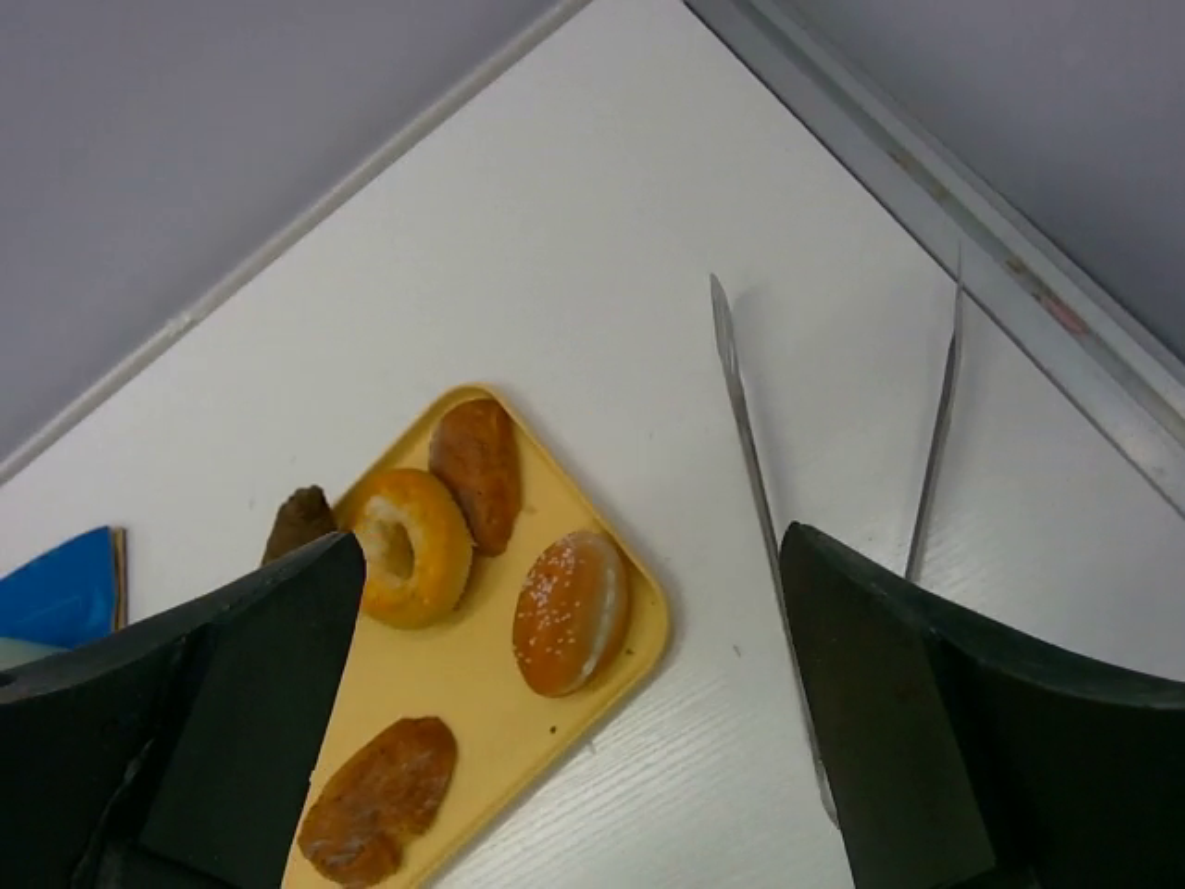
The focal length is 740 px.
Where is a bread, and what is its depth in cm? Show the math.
Location: (380, 801)
Edge pixels: (341, 767), (425, 831)
Apparent size = sqrt((425 - 341)**2 + (831 - 767)**2) = 106 px
Actual size ~ 5.8 cm
Distance = focal length * actual size / apparent size = 740 * 5.8 / 106 = 40.5 cm
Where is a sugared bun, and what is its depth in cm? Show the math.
Location: (574, 601)
Edge pixels: (571, 534), (571, 691)
Apparent size = 691 - 534 = 157 px
Actual size ~ 7.7 cm
Distance = focal length * actual size / apparent size = 740 * 7.7 / 157 = 36.3 cm
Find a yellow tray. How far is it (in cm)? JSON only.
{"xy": [450, 671], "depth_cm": 41.7}
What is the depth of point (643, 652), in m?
0.38
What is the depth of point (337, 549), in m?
0.14
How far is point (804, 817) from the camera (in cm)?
32.6
